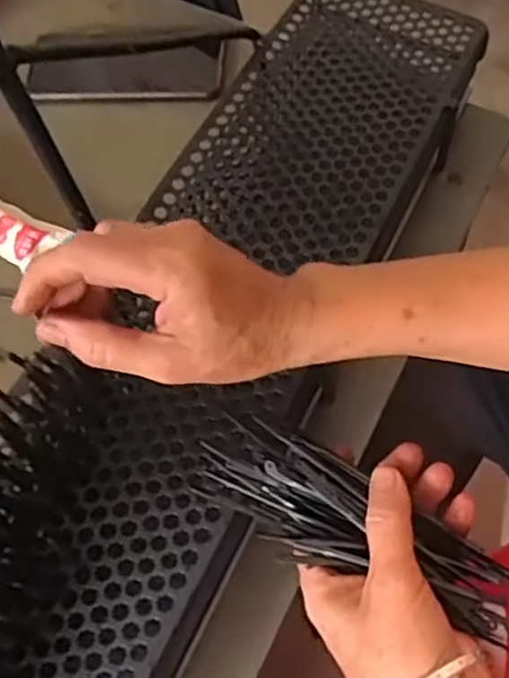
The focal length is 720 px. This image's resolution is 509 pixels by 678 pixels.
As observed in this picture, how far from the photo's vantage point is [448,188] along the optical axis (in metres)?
0.560

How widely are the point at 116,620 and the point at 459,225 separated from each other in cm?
37.6

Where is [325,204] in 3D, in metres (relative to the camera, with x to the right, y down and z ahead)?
(0.047, -0.088, 0.462)

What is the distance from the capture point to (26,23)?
70.3 cm

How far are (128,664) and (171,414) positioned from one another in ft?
0.409

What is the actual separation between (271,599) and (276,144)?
290 mm

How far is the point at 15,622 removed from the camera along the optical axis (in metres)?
0.368

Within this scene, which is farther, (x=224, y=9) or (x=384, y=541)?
(x=224, y=9)

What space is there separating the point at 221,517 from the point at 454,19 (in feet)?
1.338

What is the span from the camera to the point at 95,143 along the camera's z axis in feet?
2.025

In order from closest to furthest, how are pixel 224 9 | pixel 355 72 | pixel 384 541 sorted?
1. pixel 384 541
2. pixel 355 72
3. pixel 224 9

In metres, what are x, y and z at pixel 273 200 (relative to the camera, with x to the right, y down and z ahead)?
(0.014, -0.090, 0.464)

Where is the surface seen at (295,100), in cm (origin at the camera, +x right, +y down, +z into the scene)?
(3.1, -16.8, 50.3)

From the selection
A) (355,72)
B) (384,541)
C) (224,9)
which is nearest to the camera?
(384,541)

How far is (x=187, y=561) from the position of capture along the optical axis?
14.59 inches

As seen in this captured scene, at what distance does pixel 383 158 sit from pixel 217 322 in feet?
0.716

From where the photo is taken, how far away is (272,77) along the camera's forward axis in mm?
516

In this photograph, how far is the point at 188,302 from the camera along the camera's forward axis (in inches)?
12.24

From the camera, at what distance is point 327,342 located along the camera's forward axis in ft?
1.122

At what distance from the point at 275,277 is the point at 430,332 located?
0.080m

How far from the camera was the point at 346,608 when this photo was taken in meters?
0.323

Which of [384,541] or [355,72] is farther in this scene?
[355,72]
